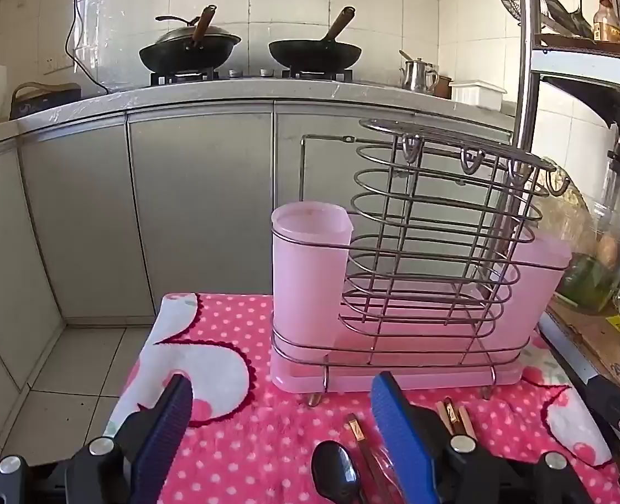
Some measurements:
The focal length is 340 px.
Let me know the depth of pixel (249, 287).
106.2 cm
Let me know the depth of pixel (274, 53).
102.5 cm
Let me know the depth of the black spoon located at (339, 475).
21.4 cm
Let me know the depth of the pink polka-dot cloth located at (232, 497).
20.1 cm
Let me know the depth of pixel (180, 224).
93.0 cm
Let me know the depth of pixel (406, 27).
126.7 cm
